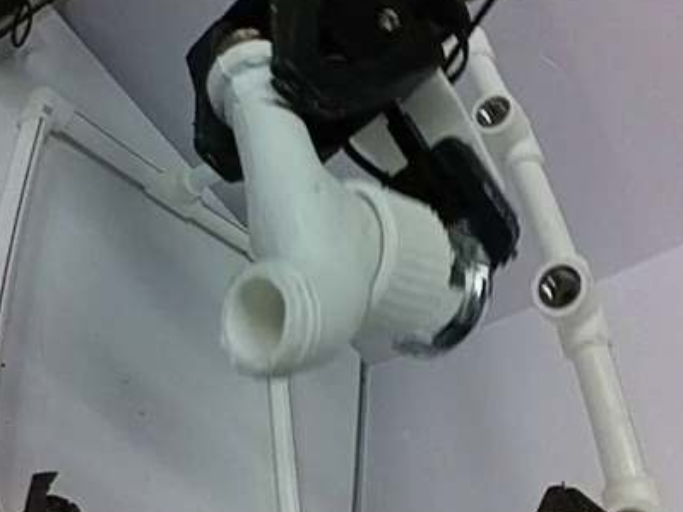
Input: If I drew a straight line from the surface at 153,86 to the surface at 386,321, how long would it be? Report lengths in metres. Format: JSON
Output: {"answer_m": 0.671}
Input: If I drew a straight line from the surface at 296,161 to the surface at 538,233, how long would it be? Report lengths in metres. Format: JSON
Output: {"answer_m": 0.298}
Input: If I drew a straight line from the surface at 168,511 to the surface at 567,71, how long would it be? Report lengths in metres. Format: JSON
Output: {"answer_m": 0.665}
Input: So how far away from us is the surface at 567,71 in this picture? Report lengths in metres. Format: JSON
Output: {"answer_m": 0.675}
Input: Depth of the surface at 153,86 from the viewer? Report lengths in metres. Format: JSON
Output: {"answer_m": 0.716}
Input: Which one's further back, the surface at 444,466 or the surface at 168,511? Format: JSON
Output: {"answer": "surface at 444,466"}
